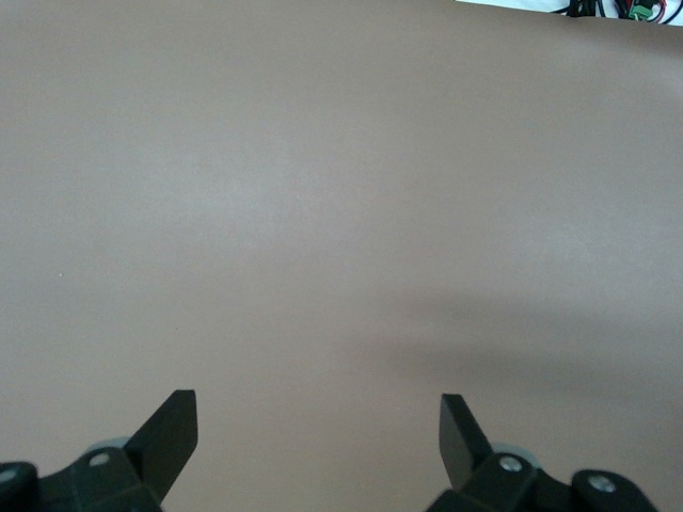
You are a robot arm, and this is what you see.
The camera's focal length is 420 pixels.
sensor-to-pixel 32,203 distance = 63.2 centimetres
Euclidean pixel 14,187–the table at pixel 319,412 = 58.3 centimetres
pixel 32,203 to pixel 338,334 straight line = 51.3 centimetres
Euclidean distance pixel 384,465 to pixel 305,224 = 38.1 centimetres
distance camera to the table at pixel 319,412 = 62.1 centimetres
distance camera to pixel 14,187 = 63.3 centimetres
viewer distance to pixel 305,224 = 61.8 centimetres
pixel 208,67 to pixel 82,202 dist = 28.2 centimetres
